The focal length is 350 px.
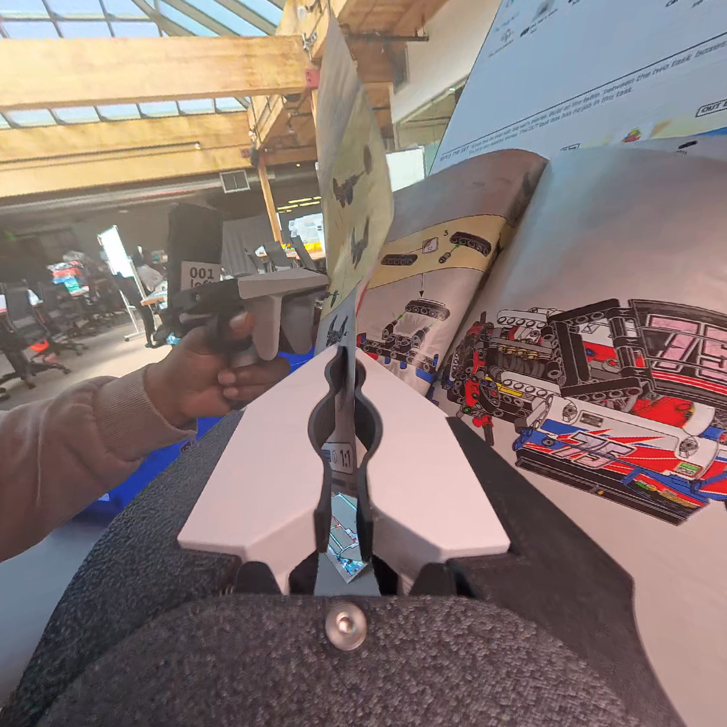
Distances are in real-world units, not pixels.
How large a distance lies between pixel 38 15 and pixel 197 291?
694.3 centimetres

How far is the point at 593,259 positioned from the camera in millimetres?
170

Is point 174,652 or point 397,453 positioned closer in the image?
point 174,652

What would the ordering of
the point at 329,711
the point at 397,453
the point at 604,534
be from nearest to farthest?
the point at 329,711 < the point at 397,453 < the point at 604,534

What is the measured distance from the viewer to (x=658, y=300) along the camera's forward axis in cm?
15.0

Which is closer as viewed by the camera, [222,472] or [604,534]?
[222,472]

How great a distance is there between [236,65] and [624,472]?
6.204 meters

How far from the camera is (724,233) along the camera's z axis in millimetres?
142

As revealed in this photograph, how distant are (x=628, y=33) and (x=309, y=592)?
477 millimetres

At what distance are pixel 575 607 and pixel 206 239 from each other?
13.67 inches

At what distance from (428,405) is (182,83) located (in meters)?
5.997

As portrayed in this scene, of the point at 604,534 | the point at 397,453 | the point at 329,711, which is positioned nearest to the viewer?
the point at 329,711

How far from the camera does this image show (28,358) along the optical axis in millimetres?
4189

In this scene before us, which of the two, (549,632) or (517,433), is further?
(517,433)

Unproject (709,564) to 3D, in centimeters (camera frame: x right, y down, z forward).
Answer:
(13.3, 7.8, 13.7)

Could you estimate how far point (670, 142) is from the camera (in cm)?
16.5

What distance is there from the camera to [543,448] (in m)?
0.168

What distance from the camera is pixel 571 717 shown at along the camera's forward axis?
4.1 centimetres

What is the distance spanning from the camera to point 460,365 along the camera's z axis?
20.4 centimetres

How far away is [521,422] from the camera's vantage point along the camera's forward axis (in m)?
0.174

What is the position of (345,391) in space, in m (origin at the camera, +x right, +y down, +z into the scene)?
(-0.007, 0.011, 0.128)

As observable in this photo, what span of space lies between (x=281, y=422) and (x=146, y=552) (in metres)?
0.040

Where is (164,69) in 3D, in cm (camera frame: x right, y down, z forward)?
(-240.8, -351.9, 433.8)
